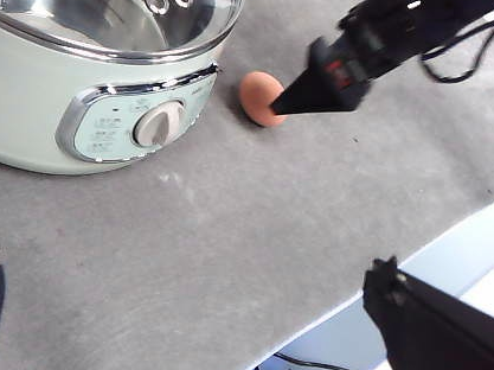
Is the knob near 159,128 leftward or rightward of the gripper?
left
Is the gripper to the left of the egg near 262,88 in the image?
yes
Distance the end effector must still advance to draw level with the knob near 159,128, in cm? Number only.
23
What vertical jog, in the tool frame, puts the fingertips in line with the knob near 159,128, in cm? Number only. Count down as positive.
3
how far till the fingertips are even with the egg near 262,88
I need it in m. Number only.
0.40
